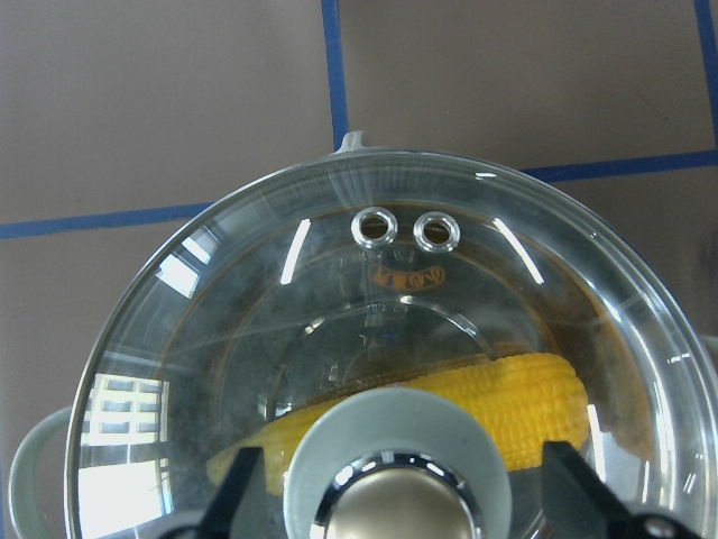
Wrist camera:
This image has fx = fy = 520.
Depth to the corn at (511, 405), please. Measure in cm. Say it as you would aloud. twenty-three centimetres
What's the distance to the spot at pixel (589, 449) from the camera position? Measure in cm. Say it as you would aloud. twenty-two centimetres
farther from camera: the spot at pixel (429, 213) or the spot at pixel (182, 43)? the spot at pixel (182, 43)
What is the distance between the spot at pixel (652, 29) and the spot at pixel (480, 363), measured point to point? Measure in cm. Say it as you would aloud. twenty-five centimetres
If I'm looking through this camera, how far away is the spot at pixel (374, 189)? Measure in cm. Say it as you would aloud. twenty-one centimetres
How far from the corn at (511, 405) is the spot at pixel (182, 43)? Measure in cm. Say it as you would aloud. thirty centimetres
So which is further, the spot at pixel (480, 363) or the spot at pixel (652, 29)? the spot at pixel (652, 29)
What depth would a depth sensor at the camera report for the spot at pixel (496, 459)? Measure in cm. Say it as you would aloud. sixteen centimetres
